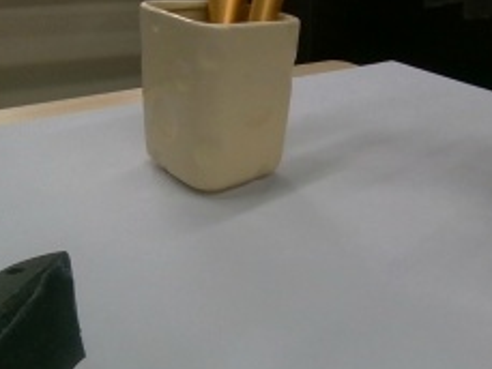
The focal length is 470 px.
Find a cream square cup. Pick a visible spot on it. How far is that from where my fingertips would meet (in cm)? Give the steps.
Where the fingertips would meet: at (289, 269), depth ≈ 11.4 cm
Cream square cup: at (220, 99), depth ≈ 27.6 cm
Ahead = object depth − fingertip depth = 27.6 − 11.4 = 16.2 cm
Right of the fingertips ≈ -2.7 cm
Down from the fingertips ≈ -9.0 cm
Distance = √(ahead² + right² + down²) = √(16.2² + (-2.7)² + (-9.0)²) = 18.7 cm
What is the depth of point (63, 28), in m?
1.410
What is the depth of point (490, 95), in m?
0.591
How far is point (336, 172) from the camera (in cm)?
36.5
